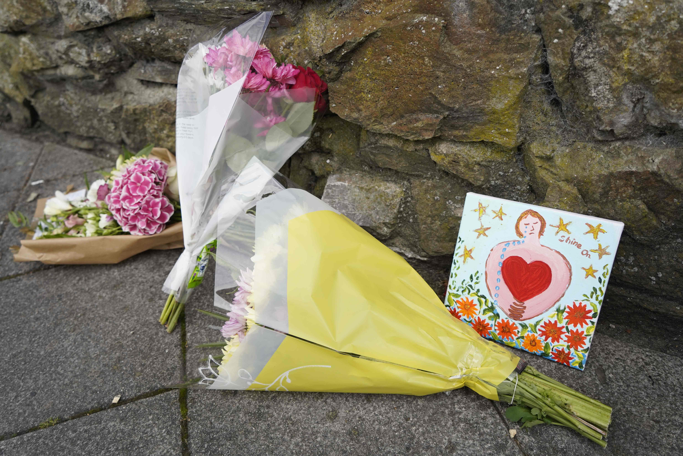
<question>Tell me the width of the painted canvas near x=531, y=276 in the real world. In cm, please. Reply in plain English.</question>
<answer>It's about 20.4 centimeters across.</answer>
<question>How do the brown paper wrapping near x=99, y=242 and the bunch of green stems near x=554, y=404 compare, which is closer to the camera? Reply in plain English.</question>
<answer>The closer one is the bunch of green stems.</answer>
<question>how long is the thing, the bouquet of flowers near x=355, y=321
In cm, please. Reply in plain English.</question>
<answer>That's around 49.0 centimeters.</answer>
